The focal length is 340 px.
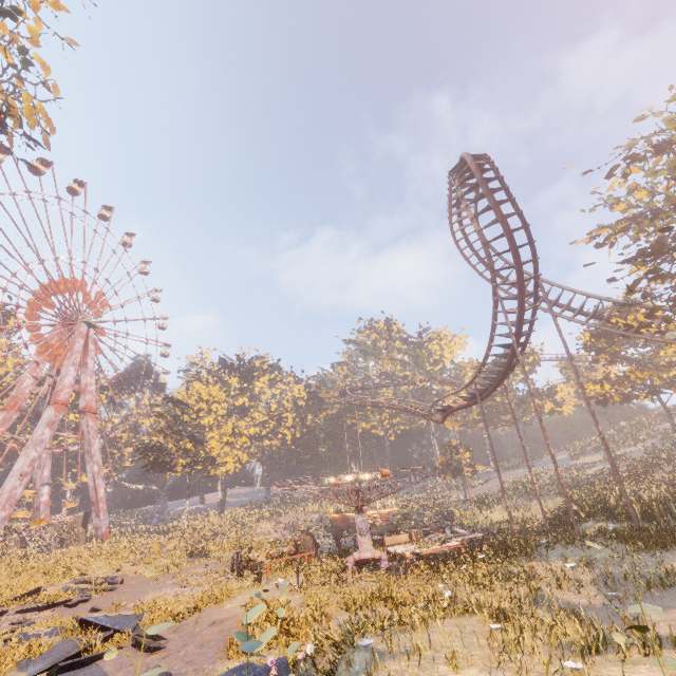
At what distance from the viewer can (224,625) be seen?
33.3 feet

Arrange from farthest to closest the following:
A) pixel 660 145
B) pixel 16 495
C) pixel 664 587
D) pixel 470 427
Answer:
pixel 470 427 > pixel 16 495 > pixel 660 145 > pixel 664 587

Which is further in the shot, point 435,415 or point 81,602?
point 435,415

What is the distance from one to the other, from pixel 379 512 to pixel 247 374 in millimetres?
38651

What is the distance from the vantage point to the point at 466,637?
20.4 feet

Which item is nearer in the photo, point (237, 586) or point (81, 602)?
point (237, 586)

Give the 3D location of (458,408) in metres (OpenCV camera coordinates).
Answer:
(9.47, 5.50, 26.45)

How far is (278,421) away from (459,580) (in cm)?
5693

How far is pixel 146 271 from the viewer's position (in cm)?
6253

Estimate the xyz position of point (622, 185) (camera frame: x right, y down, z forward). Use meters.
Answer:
(16.21, -8.69, 19.25)

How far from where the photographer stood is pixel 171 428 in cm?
4638

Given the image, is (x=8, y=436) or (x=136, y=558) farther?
(x=8, y=436)

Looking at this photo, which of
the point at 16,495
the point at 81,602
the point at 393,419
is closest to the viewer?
the point at 81,602

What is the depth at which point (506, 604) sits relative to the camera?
769 cm

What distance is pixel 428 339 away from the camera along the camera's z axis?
7419cm

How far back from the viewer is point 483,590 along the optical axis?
30.8ft

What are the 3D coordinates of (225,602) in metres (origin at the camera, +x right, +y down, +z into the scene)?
(-3.95, 9.30, 11.88)

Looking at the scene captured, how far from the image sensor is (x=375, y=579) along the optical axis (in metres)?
13.2

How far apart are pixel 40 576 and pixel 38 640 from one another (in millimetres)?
17046

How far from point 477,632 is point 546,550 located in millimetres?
7961

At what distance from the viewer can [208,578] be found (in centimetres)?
1549

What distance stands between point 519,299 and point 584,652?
15.4m

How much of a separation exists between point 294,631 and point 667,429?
2369 inches
